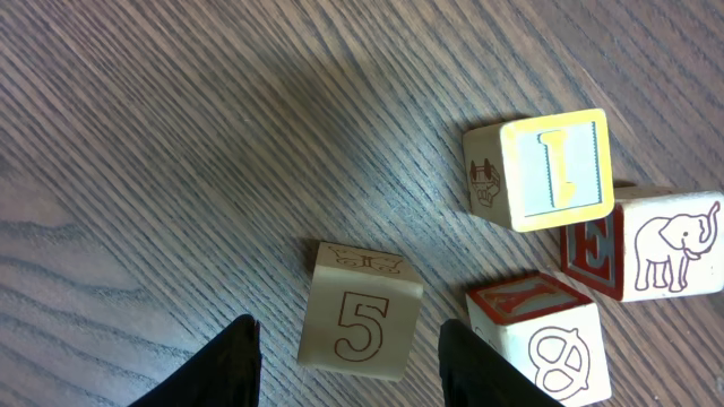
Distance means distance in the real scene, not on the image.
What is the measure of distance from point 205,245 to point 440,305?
0.278 feet

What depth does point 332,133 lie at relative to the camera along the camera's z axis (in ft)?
0.402

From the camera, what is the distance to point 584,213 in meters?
0.099

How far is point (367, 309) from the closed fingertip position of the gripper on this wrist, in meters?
0.007

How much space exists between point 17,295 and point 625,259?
7.51 inches

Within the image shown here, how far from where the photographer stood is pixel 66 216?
0.121m

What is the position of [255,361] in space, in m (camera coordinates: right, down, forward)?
(-0.024, 0.037, 0.084)

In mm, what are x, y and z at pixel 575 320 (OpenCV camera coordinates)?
(61, 33, 102)

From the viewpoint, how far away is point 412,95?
0.403 ft

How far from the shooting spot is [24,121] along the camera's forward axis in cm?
11.7

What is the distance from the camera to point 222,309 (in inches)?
5.00

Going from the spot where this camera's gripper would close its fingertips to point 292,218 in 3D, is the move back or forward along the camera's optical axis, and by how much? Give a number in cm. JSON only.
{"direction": "forward", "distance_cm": 3.0}

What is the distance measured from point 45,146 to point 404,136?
117 mm

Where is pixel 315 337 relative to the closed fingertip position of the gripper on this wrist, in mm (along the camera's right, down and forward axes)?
(-11, 1, 3)

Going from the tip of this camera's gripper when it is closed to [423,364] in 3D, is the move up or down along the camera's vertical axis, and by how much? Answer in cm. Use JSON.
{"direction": "down", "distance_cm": 2.5}

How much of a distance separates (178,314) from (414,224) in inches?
3.45

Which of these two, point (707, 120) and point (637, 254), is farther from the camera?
point (707, 120)

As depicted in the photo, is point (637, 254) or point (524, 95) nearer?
point (637, 254)

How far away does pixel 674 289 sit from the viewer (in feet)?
0.338

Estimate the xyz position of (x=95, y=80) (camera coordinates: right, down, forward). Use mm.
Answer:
(-84, -39, 117)

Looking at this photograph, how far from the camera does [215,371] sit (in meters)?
0.067

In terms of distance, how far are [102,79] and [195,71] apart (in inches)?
1.16

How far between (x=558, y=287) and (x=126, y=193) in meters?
0.144

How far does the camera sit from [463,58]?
12.3cm
